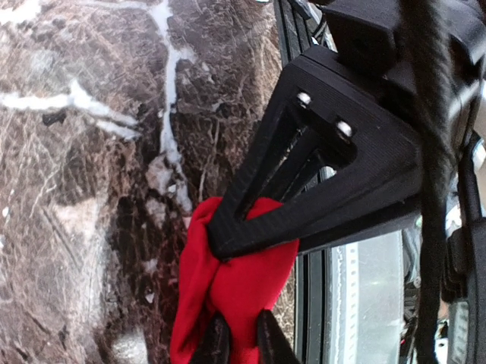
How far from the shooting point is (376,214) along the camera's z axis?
3.22 inches

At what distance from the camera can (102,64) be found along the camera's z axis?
83mm

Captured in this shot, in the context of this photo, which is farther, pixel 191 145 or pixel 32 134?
pixel 191 145

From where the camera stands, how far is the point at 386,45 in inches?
2.13

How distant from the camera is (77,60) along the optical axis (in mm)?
75

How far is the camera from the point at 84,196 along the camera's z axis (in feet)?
0.24

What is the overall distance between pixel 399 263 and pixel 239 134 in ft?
1.71

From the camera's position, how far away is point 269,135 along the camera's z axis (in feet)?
0.31

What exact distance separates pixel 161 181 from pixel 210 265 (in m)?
0.04

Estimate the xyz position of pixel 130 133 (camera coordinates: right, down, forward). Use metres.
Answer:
(-0.039, -0.018, 0.089)

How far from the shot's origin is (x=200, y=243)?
9.0cm

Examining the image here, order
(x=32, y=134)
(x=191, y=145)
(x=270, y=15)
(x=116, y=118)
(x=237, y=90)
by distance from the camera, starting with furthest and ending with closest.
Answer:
1. (x=270, y=15)
2. (x=237, y=90)
3. (x=191, y=145)
4. (x=116, y=118)
5. (x=32, y=134)

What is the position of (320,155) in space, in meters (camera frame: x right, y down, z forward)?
(0.036, -0.012, 0.108)

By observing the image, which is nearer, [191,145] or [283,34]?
[191,145]

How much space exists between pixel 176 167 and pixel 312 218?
0.06 m

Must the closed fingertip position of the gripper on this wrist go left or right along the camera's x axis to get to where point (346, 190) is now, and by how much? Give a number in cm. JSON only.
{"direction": "right", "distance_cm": 2.8}

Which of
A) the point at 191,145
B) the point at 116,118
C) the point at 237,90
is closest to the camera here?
the point at 116,118

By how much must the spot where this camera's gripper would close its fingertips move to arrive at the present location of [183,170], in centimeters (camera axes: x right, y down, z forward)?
(-2.4, -5.7, 1.4)

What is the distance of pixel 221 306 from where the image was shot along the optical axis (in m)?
0.08

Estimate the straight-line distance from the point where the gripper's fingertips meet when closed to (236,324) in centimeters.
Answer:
1.6

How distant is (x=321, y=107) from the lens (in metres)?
0.08

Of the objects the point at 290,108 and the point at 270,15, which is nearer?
the point at 290,108

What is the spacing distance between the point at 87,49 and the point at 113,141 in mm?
39

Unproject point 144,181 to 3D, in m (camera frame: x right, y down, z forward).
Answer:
(-0.034, -0.001, 0.090)

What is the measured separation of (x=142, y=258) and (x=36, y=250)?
1.44 inches

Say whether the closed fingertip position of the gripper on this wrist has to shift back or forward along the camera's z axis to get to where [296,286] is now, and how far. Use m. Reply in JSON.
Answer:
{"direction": "forward", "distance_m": 0.063}

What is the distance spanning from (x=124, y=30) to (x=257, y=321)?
0.411 feet
